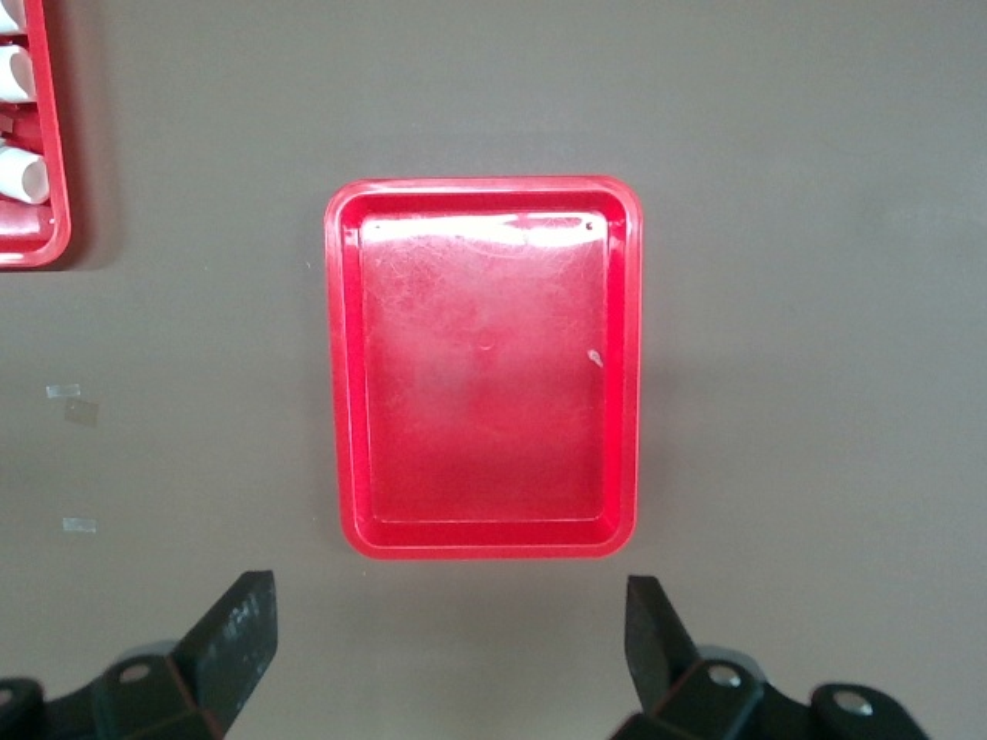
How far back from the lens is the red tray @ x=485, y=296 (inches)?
approximately 20.9in
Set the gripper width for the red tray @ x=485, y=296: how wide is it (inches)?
approximately 10.4in
